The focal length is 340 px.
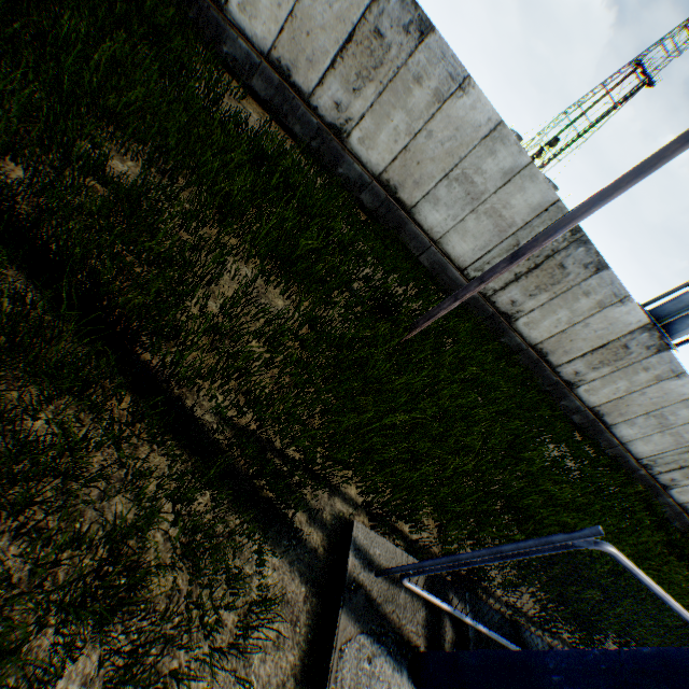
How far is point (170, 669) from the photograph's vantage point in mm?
2342

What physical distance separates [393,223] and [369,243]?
2.20 metres

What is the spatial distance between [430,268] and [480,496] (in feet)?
22.1

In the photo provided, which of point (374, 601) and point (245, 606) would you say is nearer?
point (245, 606)

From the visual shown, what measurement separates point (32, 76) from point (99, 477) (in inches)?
177

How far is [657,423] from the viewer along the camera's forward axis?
12336mm

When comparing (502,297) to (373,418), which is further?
(502,297)

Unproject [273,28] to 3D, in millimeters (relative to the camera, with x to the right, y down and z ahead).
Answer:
(-1576, -7062, 7699)

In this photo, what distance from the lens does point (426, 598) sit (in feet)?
12.2

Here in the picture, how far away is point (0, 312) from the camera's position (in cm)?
251

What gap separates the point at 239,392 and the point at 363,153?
7717 millimetres

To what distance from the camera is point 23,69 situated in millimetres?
3775

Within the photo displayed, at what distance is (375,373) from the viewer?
17.7ft

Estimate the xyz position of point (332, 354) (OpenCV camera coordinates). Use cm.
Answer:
(-18, 15, 502)

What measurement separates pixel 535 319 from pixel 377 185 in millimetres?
6346

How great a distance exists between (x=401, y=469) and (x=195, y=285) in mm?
3519

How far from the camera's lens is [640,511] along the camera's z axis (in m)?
11.8

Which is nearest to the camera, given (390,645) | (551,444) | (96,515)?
(96,515)

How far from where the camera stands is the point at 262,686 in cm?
265

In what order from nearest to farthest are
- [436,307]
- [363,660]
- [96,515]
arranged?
[96,515] < [363,660] < [436,307]

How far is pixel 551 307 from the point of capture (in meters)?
10.4

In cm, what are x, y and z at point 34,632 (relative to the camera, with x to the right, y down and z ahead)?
(-184, 172, 205)

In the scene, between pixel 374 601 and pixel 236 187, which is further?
pixel 236 187
